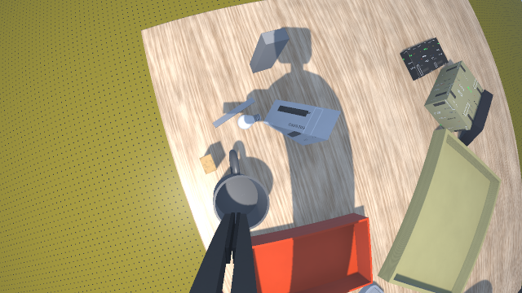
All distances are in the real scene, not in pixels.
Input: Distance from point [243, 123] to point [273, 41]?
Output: approximately 140 millimeters
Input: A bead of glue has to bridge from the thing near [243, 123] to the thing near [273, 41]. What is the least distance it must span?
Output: approximately 74 millimeters
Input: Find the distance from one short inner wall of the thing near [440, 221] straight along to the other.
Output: approximately 320 millimeters
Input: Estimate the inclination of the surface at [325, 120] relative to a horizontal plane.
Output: approximately 53 deg
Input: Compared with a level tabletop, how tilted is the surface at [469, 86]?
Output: approximately 0 deg
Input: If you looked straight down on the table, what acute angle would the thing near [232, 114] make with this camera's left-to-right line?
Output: approximately 35 deg
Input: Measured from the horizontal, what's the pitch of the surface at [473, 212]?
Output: approximately 0 deg
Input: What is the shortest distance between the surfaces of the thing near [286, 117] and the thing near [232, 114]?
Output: approximately 29 millimeters
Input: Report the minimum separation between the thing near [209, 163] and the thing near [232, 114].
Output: approximately 45 millimeters
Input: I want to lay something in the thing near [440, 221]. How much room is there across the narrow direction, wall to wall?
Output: approximately 262 millimeters
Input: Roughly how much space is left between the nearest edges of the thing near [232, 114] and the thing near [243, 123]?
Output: approximately 9 millimeters
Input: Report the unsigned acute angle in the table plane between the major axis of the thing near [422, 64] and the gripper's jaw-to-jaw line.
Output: approximately 27 deg
